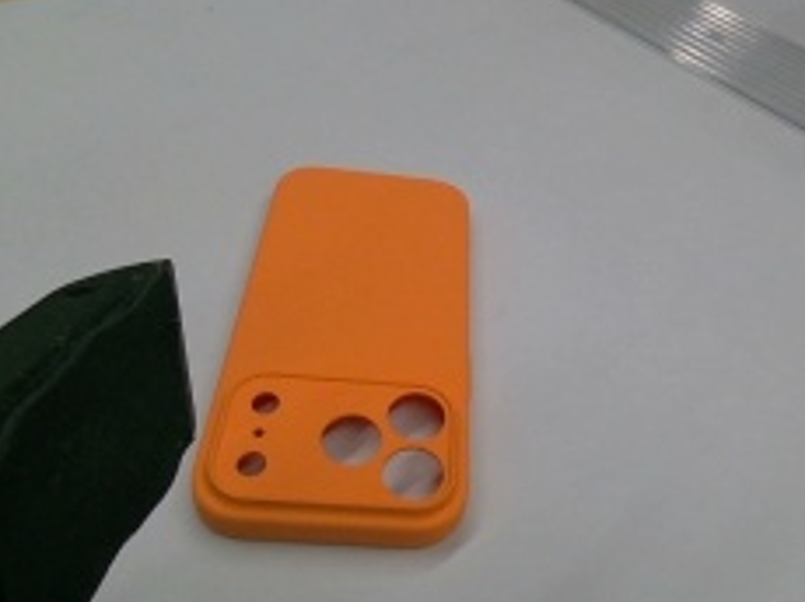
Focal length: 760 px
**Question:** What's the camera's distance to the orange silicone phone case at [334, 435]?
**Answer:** 22.2 cm.

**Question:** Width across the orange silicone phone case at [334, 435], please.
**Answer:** 7.3 cm.

